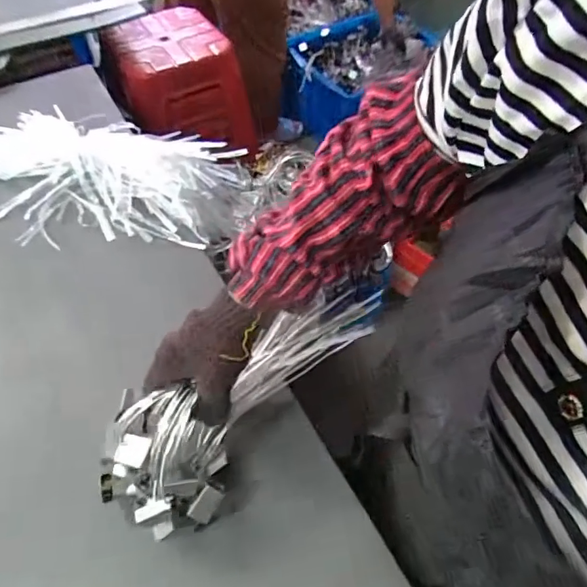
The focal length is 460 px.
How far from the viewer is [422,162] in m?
0.344

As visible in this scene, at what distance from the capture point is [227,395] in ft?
1.371

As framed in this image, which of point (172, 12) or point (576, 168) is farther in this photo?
point (172, 12)

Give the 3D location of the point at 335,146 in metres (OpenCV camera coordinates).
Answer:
(0.036, -0.125, 0.393)

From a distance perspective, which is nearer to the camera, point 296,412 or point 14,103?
point 296,412

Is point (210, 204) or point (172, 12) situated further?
point (172, 12)

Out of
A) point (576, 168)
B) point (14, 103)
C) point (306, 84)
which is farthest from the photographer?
point (306, 84)

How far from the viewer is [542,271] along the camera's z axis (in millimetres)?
203

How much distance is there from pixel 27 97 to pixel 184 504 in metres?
0.854

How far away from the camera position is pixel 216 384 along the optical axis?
40.8 cm

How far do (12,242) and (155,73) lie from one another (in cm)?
61.1

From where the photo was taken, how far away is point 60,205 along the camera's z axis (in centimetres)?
73.6

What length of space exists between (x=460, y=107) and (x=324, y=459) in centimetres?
42.7

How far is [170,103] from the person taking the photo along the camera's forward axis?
123.3 centimetres

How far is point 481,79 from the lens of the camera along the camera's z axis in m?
0.237

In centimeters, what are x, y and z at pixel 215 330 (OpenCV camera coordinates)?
(-7.0, 3.3, 41.2)

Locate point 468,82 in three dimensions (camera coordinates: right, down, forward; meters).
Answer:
(0.093, -0.112, 0.243)

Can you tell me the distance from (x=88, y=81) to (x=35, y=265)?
49.7cm

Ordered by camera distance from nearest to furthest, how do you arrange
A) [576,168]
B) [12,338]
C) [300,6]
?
[576,168] → [12,338] → [300,6]

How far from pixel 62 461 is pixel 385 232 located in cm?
55.6

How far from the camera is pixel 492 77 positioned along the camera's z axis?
23.2 cm

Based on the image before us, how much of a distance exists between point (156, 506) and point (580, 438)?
1.148ft

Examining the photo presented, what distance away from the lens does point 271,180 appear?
114.5cm
